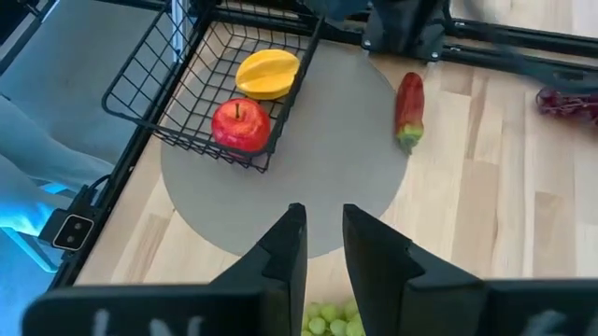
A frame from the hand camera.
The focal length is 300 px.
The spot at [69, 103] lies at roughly 1.471 metres from the camera.
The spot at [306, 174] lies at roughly 0.439 metres from the camera.
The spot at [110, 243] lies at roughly 0.423 metres from the camera.
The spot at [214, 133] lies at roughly 0.407 metres from the camera.
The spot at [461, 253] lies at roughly 0.383 metres from the camera.
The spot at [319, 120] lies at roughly 0.470 metres from the camera.
